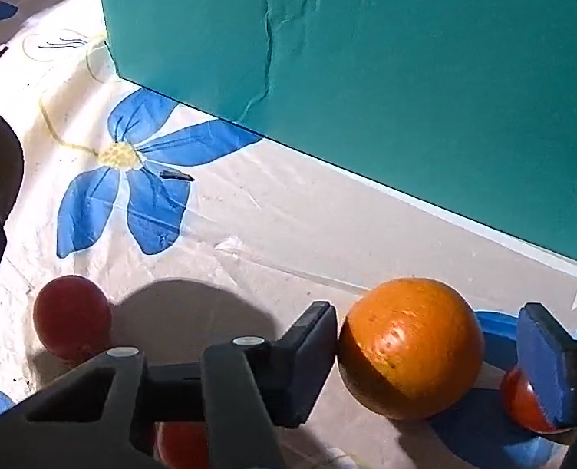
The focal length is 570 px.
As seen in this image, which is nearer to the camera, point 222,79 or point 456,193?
point 456,193

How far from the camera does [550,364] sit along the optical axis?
101 millimetres

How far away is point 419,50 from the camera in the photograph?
0.173 m

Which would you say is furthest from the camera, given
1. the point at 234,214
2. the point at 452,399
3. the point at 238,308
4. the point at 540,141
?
the point at 234,214

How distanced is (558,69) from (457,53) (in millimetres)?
32

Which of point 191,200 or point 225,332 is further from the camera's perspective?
point 191,200

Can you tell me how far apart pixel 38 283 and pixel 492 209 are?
17.4cm

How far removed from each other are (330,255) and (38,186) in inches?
5.19

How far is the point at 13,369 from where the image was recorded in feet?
0.591

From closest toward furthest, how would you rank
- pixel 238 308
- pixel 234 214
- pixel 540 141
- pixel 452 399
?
pixel 452 399, pixel 540 141, pixel 238 308, pixel 234 214

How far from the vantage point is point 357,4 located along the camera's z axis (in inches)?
6.85

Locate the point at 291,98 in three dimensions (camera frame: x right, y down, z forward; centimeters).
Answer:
(0.1, -5.3, 22.2)

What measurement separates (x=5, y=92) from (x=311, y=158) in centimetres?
17.9

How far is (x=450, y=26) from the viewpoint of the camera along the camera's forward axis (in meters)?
0.160

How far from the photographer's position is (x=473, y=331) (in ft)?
0.482

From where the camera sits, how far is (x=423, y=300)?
151mm

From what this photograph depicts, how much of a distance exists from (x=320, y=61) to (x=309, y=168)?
0.165 feet

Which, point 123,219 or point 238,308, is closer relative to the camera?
point 238,308

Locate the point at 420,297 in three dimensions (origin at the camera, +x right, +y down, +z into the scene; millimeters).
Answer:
(35, 17, 152)

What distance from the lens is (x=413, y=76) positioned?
182 mm

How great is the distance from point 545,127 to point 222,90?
0.137m

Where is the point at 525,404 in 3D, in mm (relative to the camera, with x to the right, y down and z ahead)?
(66, 51, 151)

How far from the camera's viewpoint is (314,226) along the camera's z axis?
216mm
